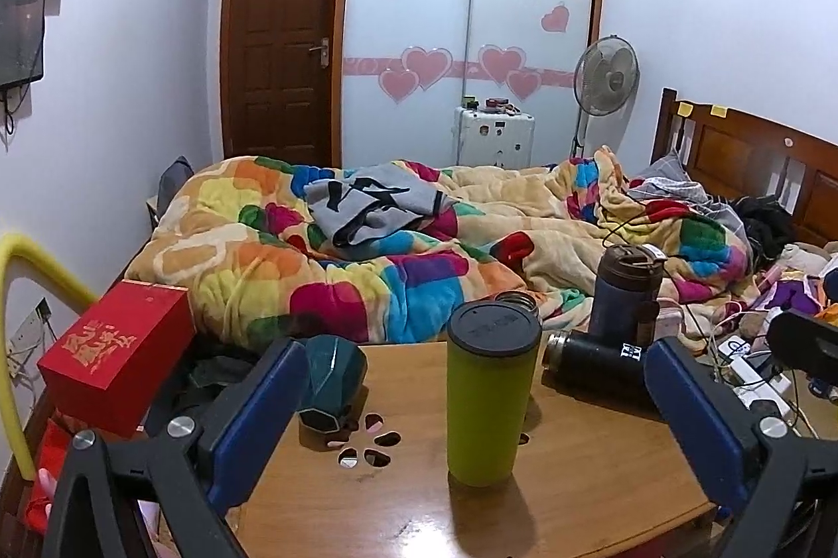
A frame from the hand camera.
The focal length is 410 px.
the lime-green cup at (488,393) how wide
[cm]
6.0 centimeters
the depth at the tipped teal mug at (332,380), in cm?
Looks like 36.2 centimeters.
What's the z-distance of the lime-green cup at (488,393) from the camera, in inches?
Roughly 10.3 inches.
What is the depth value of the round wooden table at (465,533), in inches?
10.8 inches from the camera.
